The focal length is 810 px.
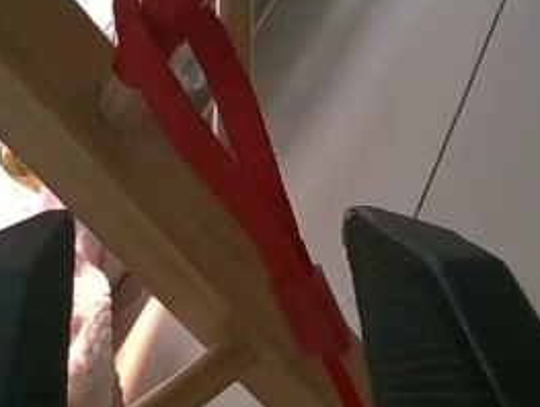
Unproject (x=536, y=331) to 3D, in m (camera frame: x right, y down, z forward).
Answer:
(0.023, 0.011, 0.075)

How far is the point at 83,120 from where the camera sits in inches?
6.36

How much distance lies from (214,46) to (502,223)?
0.748 feet

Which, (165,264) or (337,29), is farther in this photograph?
(337,29)

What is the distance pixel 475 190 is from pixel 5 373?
0.309 meters

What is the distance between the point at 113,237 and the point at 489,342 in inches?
4.66

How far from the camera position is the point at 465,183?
36.2cm

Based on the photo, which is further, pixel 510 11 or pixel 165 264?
pixel 510 11

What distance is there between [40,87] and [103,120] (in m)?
0.015

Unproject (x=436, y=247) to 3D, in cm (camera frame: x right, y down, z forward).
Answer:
(1.7, 0.4, 8.7)

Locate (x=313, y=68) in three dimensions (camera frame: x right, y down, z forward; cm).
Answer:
(2.6, -8.4, 51.6)

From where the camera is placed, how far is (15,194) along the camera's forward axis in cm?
54.9

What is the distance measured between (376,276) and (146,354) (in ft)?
1.099

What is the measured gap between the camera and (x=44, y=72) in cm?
15.9

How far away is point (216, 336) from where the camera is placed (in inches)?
7.67

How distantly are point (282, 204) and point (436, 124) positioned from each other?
263 millimetres

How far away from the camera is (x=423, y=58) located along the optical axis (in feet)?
1.469

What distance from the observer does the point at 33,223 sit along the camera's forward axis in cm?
9.8

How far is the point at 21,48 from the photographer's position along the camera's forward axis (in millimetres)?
156

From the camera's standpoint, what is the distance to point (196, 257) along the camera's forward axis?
172 mm
